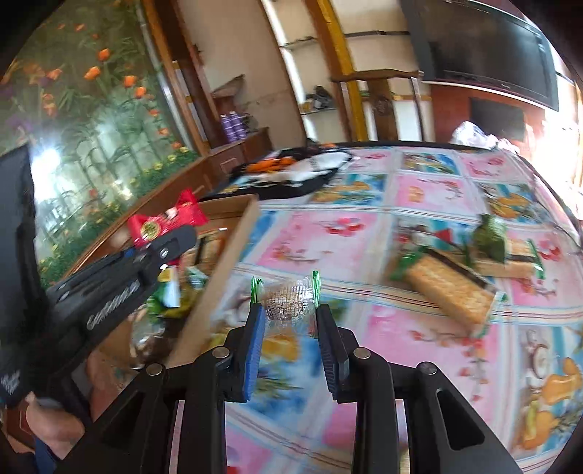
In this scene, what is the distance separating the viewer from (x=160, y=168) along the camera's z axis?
1081mm

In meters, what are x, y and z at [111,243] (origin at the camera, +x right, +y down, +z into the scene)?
(-0.821, -0.042, 0.806)

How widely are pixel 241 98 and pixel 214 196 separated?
155.0cm

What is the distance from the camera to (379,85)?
0.77m

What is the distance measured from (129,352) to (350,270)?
28.0cm

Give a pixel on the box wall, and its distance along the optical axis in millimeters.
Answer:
(219,270), 234 millimeters

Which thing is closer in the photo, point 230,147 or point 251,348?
point 251,348

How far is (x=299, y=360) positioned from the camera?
0.551 ft

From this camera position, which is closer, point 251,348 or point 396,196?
point 251,348

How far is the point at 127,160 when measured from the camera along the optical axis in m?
0.91

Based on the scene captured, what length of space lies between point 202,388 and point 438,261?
207mm

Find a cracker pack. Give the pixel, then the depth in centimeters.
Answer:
(448, 292), 15.0 centimeters

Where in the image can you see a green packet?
(490, 237)

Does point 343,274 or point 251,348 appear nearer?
point 251,348

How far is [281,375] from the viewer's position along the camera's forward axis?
0.16 meters

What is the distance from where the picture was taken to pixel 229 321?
21.9 cm

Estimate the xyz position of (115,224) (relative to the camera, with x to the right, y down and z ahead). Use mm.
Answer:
(-820, -130, 833)

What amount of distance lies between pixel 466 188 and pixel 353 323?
314 millimetres

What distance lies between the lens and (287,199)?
397 mm

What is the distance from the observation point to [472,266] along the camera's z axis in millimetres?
163
